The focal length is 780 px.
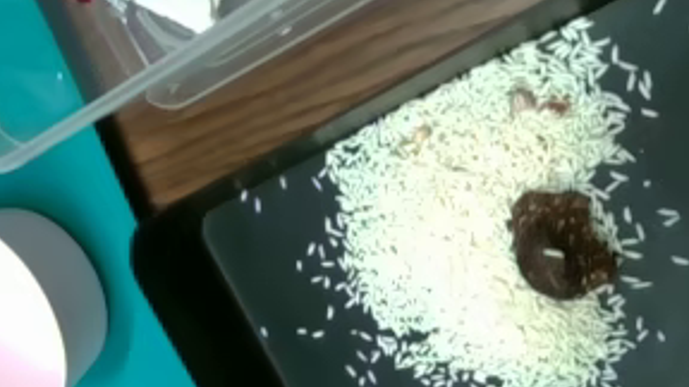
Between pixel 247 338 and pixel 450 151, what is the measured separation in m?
0.143

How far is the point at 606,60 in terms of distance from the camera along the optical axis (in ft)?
0.878

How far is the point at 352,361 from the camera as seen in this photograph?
1.164 ft

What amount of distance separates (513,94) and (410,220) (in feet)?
0.224

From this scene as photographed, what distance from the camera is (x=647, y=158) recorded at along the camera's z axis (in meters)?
0.271

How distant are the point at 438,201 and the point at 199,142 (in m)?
0.119

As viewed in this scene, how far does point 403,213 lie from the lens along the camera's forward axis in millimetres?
320

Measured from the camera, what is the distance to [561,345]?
1.003 ft

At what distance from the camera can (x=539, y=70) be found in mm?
278

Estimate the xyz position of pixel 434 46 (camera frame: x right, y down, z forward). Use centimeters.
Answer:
(3.4, -5.6, 29.7)

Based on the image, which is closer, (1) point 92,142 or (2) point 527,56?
(2) point 527,56

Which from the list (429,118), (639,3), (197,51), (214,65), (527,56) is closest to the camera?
(197,51)

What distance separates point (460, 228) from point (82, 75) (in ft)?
0.630

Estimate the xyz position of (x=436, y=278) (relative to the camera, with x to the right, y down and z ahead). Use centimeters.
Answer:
(3.8, 3.5, 32.1)

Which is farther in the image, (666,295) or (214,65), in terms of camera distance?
(214,65)

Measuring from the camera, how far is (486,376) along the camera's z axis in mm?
325

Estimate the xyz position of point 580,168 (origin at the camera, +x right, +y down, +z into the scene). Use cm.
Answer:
(8.6, -0.9, 28.2)

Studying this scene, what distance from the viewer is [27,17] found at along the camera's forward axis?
0.382 m

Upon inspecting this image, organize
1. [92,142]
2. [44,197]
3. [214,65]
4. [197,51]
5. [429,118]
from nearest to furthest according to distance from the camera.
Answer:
[197,51], [429,118], [214,65], [92,142], [44,197]

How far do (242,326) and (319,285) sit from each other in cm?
5.0

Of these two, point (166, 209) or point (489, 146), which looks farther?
point (166, 209)

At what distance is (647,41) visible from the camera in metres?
0.260

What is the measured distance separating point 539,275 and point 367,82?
10.2cm
